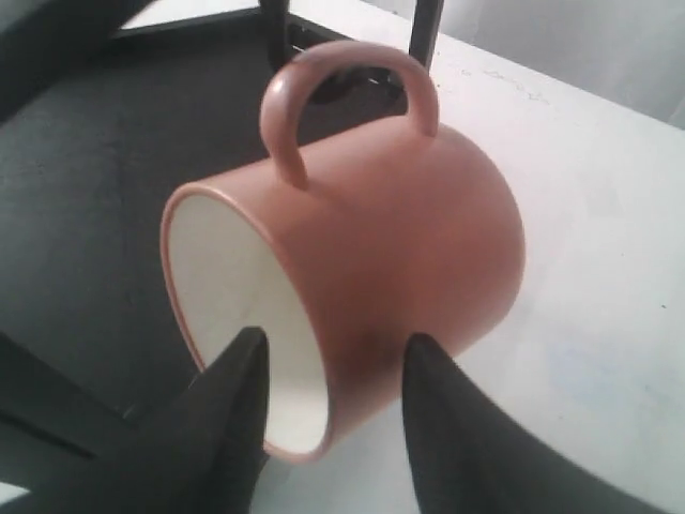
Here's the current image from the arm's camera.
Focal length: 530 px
Expressed in the hand's own frame, the displacement to the mug @ (408, 236) is 0.7 in right, 1.0 in up and 0.9 in forward.
